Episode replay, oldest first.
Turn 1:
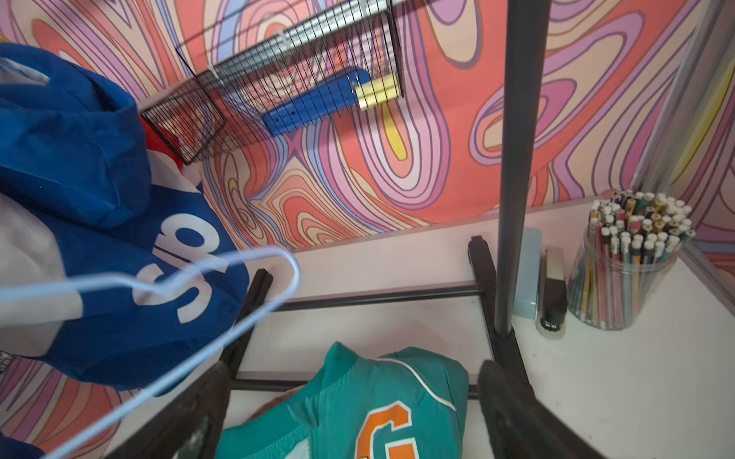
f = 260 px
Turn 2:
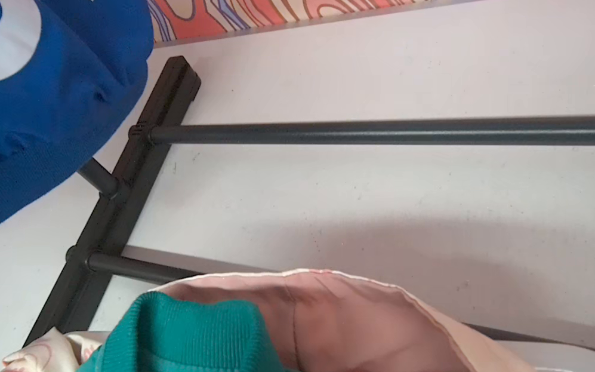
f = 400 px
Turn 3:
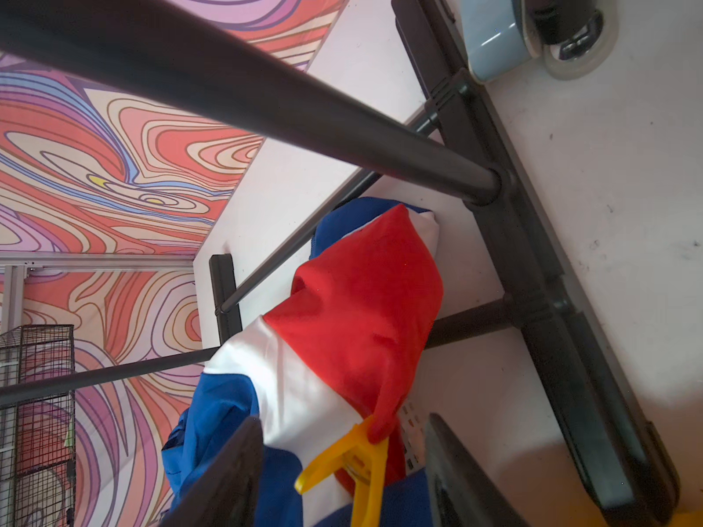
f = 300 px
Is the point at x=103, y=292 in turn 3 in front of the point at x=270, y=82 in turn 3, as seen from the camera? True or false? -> false
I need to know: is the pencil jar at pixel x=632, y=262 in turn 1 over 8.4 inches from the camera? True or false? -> true
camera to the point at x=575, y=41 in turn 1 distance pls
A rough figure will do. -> 16 inches
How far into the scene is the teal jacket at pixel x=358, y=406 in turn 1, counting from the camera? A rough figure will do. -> 10 inches
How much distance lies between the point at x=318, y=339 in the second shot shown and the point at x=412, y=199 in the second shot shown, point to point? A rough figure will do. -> 8 inches
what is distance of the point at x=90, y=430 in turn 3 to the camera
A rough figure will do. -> 26 inches
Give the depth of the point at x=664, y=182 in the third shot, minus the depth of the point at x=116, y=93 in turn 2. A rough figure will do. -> -6 inches
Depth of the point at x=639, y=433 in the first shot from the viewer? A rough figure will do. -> 12 inches
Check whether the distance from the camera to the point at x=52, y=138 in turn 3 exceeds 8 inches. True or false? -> true
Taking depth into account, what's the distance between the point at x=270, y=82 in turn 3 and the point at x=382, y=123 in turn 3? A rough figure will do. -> 2 inches
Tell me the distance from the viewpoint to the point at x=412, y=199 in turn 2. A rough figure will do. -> 14 inches
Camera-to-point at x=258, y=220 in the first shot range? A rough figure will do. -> 30 inches
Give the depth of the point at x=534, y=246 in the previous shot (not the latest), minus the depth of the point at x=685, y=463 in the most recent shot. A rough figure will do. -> 6 inches
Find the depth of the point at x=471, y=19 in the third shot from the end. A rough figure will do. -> 16 inches
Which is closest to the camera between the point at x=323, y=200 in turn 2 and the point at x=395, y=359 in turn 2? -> the point at x=395, y=359 in turn 2
